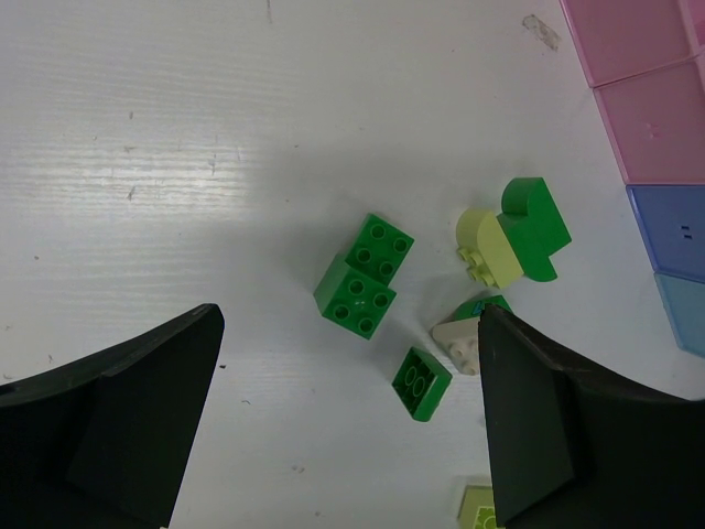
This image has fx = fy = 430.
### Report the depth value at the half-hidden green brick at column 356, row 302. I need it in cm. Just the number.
23.6

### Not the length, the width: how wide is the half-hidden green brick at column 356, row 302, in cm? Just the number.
3.0

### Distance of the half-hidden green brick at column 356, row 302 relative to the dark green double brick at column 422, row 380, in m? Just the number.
0.079

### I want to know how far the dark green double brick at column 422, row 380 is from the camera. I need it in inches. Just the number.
10.9

